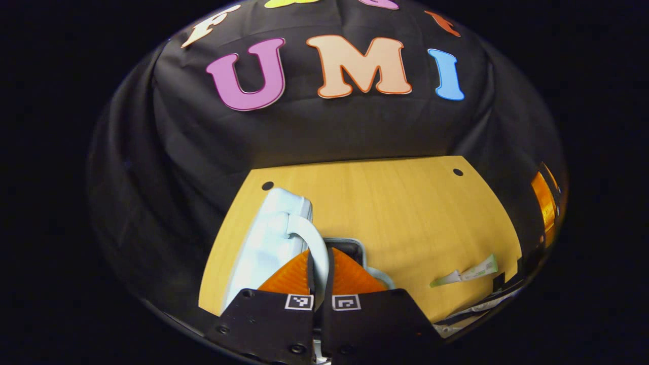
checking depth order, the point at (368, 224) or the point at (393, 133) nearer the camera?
The point at (368, 224)
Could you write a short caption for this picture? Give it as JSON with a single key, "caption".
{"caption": "A gripper at a wooden table in front of a black backdrop with colorful letters"}
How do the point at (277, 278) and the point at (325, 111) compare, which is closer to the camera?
The point at (277, 278)
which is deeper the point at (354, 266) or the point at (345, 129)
The point at (345, 129)
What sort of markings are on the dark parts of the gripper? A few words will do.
Black-and-white square markers
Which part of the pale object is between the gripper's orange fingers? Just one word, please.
Handle
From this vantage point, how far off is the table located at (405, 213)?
Around 458 millimeters
